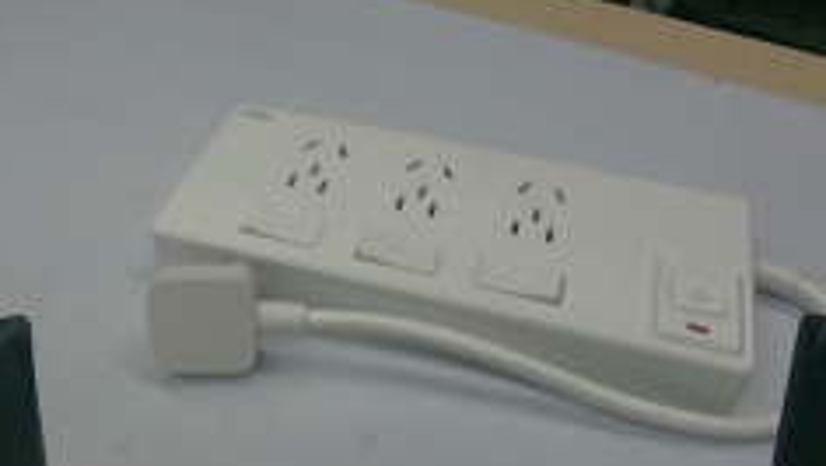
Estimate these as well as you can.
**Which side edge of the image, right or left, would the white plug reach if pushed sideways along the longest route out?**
Right.

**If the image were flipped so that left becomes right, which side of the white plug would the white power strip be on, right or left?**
Left.

